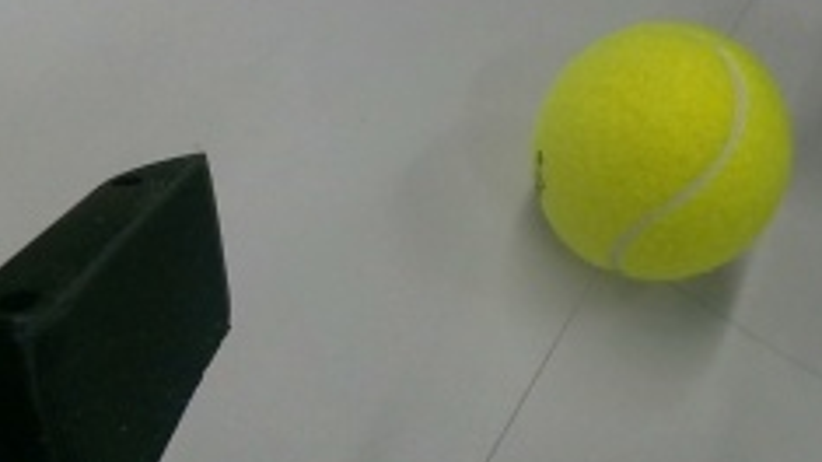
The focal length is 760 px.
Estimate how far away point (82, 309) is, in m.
0.070
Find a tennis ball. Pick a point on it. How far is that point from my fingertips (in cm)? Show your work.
Where the fingertips would meet: pixel (519, 230), depth ≈ 10.8 cm
Tennis ball: pixel (662, 127), depth ≈ 17.1 cm
Forward = object depth − fingertip depth = 17.1 − 10.8 = 6.3 cm
Right of the fingertips ≈ 3.5 cm
Down from the fingertips ≈ -2.6 cm
Total distance = √(forward² + right² + down²) = √(6.3² + 3.5² + (-2.6)²) = 7.7 cm
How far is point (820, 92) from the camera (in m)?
0.279
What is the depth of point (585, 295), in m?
0.216
